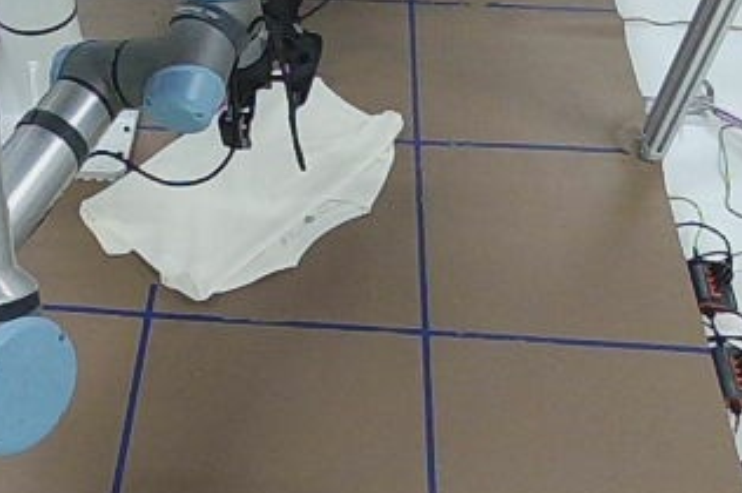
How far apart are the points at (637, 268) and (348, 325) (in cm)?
45.3
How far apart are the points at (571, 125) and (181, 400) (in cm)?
84.9
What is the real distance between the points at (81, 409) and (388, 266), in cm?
50.0
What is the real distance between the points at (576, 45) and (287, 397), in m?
0.951
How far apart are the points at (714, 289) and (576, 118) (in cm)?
37.2
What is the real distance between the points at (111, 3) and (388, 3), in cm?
54.1
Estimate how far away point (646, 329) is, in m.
1.239
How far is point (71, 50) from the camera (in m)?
0.961
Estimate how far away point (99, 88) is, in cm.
92.6
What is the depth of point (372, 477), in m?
1.103
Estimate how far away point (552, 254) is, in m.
1.322
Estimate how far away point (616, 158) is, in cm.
143.8
